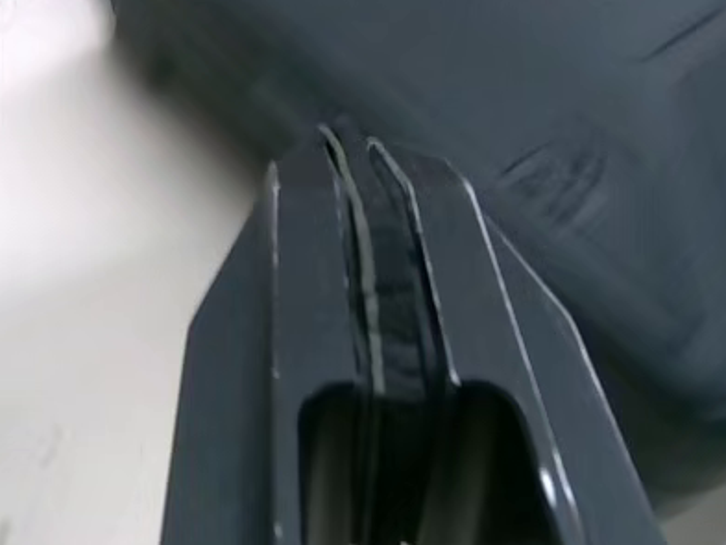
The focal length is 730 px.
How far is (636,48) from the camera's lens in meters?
0.18

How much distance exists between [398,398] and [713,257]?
4.17 inches

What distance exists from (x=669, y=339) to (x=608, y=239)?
2.1cm

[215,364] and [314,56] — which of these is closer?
[215,364]

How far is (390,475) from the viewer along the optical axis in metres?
0.06

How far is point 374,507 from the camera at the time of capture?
2.55 inches

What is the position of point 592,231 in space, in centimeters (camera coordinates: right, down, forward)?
(4.3, -0.8, 14.1)

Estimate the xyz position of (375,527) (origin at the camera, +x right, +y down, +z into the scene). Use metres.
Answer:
(0.001, 0.022, 0.066)

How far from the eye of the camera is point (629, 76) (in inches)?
6.66

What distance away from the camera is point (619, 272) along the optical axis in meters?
0.14

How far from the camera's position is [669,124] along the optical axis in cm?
16.1

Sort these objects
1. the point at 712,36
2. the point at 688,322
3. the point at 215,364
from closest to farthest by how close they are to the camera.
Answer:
the point at 215,364 → the point at 688,322 → the point at 712,36

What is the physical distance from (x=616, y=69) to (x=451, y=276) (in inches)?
4.99

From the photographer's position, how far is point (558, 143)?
6.05 inches

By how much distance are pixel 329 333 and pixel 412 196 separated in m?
0.02

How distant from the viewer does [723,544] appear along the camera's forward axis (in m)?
0.16

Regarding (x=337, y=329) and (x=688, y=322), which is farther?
(x=688, y=322)

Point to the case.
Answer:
[497,87]
